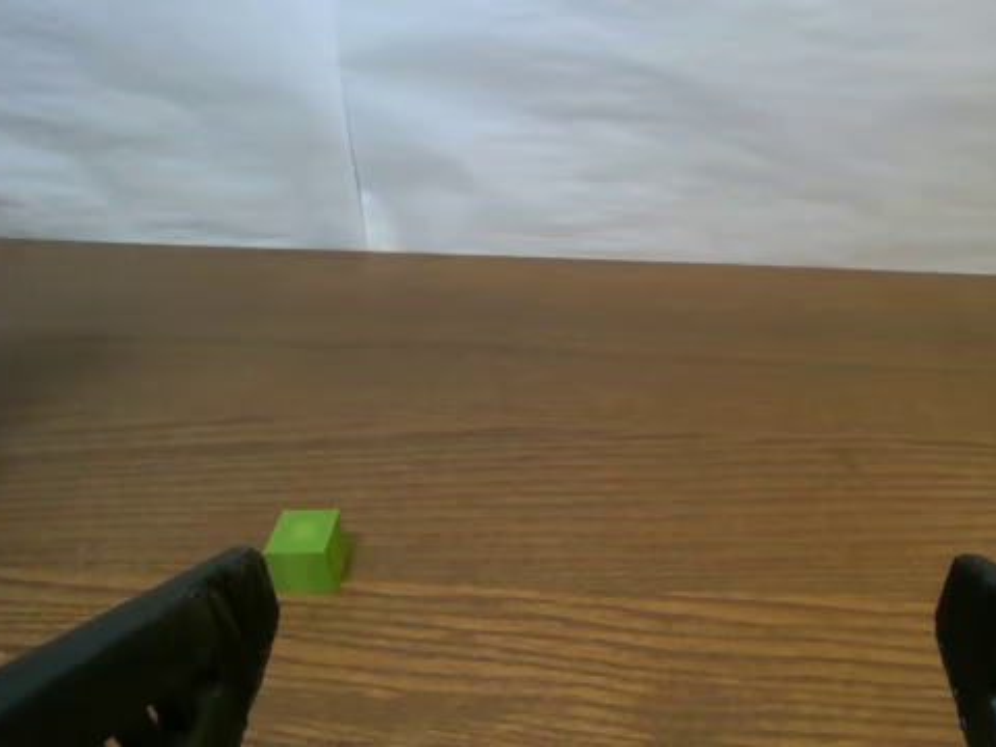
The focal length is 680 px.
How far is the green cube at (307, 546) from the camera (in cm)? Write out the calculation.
Actual size ≈ 3.6 cm
Opposite edges: (307, 511), (307, 592)
Apparent size = 592 − 511 = 81 px
Distance from the camera = focal length × actual size ÷ apparent size = 680 × 3.6 ÷ 81 = 30.2 cm
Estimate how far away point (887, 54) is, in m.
0.54
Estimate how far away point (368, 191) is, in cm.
61.2
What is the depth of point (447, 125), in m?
0.58
